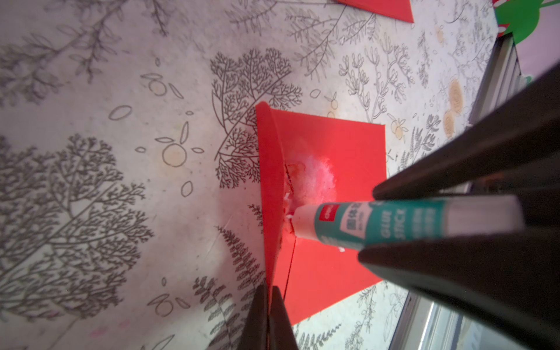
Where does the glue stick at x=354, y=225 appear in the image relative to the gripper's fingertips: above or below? Above.
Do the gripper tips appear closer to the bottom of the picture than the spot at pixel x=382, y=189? Yes.
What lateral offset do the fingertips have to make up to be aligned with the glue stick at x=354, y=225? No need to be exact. Right 3 centimetres.
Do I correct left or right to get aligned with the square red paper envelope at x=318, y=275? Right.
